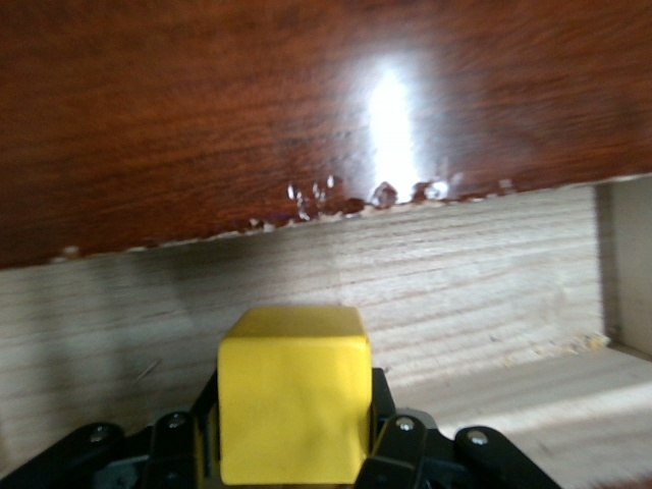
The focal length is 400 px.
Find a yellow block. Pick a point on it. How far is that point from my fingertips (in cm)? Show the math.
Where the fingertips would meet: pixel (302, 389), depth: about 16.4 cm
Yellow block: pixel (292, 364), depth: about 12.7 cm
Forward = object depth - fingertip depth = 12.7 - 16.4 = -3.7 cm
Right of the fingertips: about -0.1 cm
Down from the fingertips: about -2.2 cm
Straight-line distance = sqrt(forward^2 + right^2 + down^2) = sqrt((-3.7)^2 + (-0.1)^2 + (-2.2)^2) = 4.3 cm
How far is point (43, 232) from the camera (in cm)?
9.1
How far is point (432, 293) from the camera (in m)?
0.187
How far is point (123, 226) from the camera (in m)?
0.092
